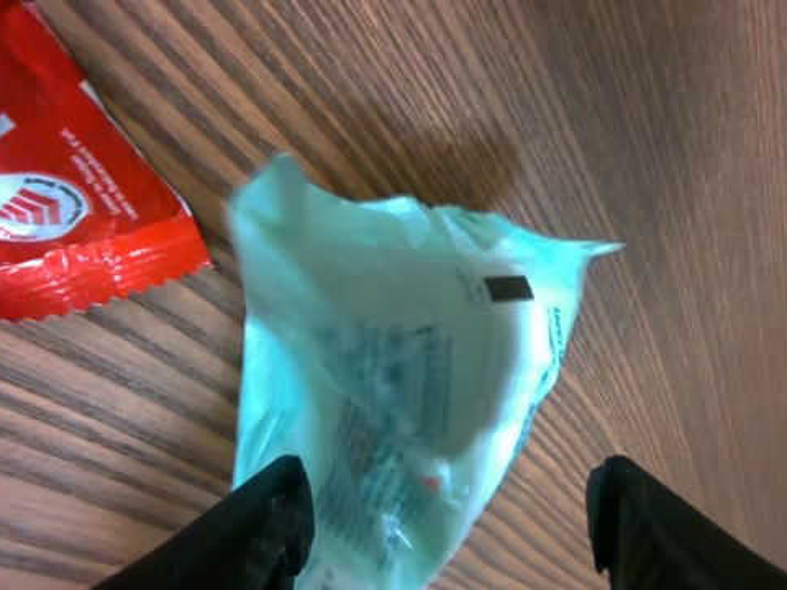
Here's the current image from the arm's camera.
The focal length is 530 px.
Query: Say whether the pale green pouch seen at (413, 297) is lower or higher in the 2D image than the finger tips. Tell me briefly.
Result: The pale green pouch seen at (413, 297) is higher in the 2D image.
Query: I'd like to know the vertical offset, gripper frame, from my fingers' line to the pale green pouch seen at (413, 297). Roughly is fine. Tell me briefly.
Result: A correction of 3 cm up.
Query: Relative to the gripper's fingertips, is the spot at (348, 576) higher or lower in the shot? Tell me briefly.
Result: The spot at (348, 576) is lower in the shot.
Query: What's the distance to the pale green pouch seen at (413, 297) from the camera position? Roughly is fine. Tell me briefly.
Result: Approximately 9 cm.
